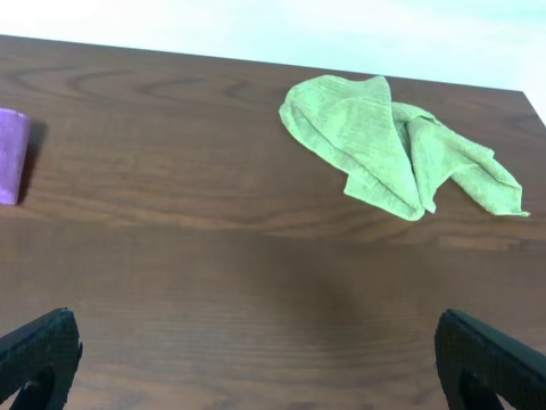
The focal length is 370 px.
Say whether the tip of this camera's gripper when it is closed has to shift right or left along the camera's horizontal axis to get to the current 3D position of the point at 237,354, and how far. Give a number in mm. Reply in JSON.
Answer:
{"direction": "left", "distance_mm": 30}

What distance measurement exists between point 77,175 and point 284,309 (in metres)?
0.304

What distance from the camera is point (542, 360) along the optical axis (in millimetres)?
69

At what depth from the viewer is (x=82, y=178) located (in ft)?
1.481

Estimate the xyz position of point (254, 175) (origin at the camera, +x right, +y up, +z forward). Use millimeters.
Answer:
(-26, 39, 497)

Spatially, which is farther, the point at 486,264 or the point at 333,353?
the point at 486,264

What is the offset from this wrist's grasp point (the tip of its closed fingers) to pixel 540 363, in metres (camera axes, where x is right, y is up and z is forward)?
(0.053, 0.006, -0.027)

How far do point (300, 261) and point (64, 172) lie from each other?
316mm

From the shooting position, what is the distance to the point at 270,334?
15.02 inches

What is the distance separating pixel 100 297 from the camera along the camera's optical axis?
14.69 inches

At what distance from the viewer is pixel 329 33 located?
641 mm

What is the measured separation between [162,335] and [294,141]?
1.053 ft

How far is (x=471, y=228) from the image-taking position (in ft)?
1.654

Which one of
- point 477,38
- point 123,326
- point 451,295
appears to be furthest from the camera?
point 477,38

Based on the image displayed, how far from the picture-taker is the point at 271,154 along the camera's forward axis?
523 mm

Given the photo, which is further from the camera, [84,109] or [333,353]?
[84,109]

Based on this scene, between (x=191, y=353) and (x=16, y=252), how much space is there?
0.729 ft

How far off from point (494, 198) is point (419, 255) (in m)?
0.152

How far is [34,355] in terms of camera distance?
0.075 meters

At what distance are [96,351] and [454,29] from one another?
2.343ft

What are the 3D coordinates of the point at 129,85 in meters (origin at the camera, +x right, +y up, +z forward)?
(-0.225, 0.185, 0.561)

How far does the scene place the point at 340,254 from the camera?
45.0 centimetres

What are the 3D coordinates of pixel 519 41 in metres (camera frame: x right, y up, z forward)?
(0.429, 0.285, 0.663)

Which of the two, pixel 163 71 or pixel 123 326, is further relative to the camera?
pixel 163 71

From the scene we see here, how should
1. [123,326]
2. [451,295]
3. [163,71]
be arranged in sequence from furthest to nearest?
[163,71] > [451,295] > [123,326]

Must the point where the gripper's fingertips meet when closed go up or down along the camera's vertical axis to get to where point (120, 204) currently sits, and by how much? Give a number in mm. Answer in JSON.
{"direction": "up", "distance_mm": 35}

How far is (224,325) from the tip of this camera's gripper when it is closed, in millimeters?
301
